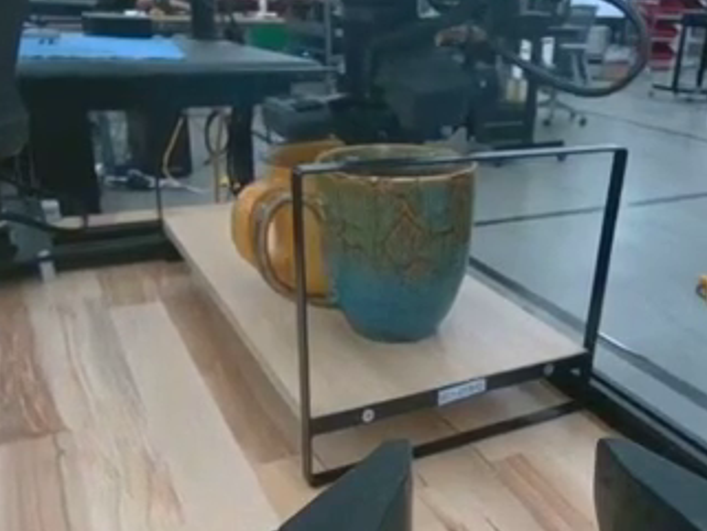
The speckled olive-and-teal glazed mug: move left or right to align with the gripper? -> right
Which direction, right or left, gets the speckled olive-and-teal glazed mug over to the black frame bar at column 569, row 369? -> right
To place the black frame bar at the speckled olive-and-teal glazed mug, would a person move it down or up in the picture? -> up
